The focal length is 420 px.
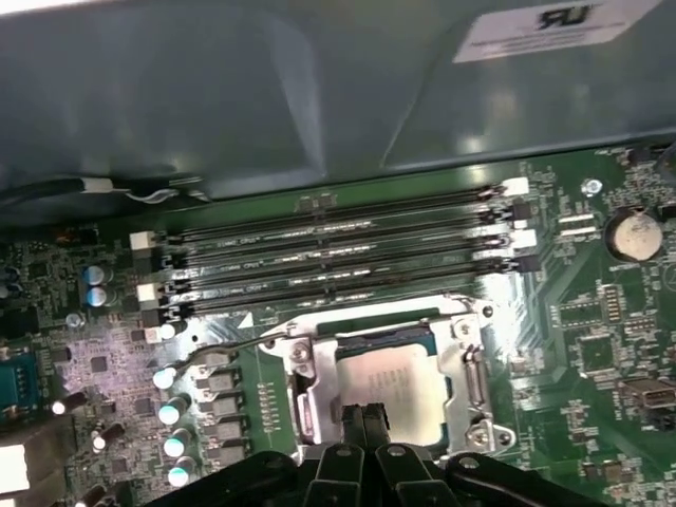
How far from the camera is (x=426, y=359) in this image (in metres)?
0.174

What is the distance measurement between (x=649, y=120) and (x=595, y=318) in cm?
8.2

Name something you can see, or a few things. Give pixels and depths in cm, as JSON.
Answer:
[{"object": "cpu", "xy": [399, 382], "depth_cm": 17.3}]

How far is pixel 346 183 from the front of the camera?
0.180 meters

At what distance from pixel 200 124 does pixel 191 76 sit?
0.025 m

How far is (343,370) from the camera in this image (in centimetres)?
17.3

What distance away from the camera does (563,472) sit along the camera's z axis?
18.2cm

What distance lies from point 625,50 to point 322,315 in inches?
5.26

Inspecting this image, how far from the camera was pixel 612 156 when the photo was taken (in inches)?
7.12

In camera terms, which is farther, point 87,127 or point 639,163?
point 639,163

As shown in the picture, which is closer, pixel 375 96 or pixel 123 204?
pixel 375 96

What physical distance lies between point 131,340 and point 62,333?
0.031m

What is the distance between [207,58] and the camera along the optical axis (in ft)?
0.227

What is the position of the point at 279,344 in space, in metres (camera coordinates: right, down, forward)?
(-0.025, 0.037, 0.180)

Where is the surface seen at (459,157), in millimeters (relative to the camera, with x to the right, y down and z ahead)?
(50, -41, 170)

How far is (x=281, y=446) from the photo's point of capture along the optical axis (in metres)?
0.182

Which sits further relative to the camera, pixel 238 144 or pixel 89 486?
pixel 89 486

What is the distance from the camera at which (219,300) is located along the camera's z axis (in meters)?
0.180
